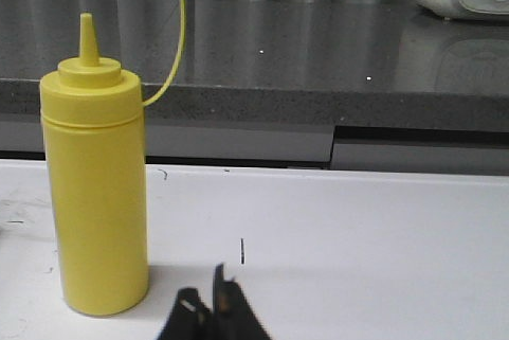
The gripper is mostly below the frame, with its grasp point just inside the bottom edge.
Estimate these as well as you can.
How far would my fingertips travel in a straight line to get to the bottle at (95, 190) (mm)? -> That's about 221 millimetres.
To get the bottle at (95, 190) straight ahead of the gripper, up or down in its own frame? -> Shift down.
